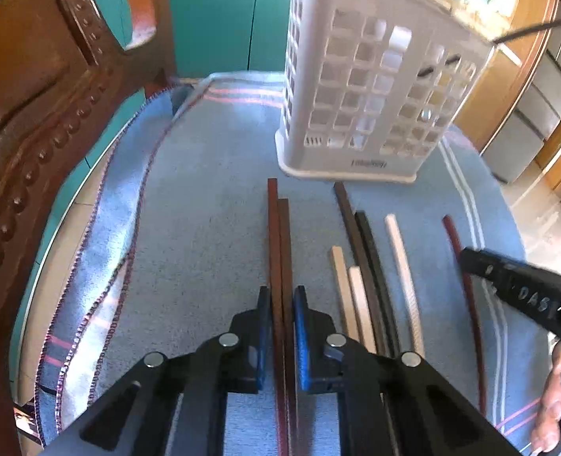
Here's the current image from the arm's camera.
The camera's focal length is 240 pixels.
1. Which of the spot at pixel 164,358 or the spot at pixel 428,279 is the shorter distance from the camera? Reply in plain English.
Pretty sure it's the spot at pixel 164,358.
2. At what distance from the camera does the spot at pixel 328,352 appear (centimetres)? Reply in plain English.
I'd say 7.3 centimetres.
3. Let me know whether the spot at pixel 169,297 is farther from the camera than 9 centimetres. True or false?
true
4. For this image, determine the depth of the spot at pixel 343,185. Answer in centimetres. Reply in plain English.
18.3 centimetres, roughly.
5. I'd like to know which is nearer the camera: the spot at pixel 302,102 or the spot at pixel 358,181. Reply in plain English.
I'd say the spot at pixel 302,102.
